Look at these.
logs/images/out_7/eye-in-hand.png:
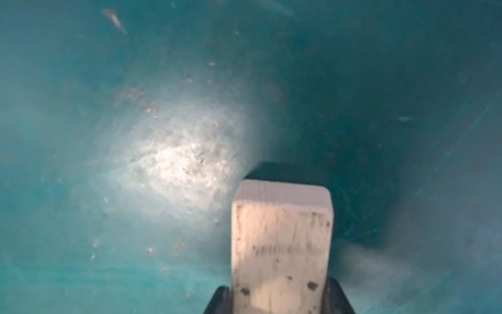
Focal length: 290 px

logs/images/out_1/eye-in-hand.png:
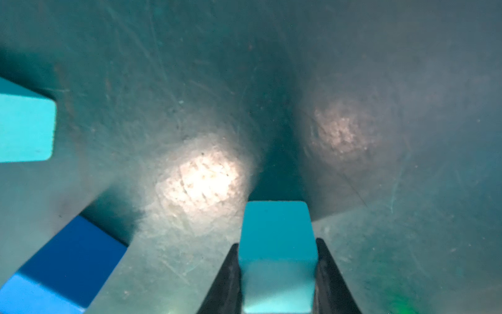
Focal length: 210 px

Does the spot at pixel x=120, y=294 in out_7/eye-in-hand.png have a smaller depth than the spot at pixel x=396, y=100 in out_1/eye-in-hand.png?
no
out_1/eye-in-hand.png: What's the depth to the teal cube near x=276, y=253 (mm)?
roughly 80 mm
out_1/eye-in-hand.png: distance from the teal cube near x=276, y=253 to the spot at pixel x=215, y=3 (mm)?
roughly 87 mm
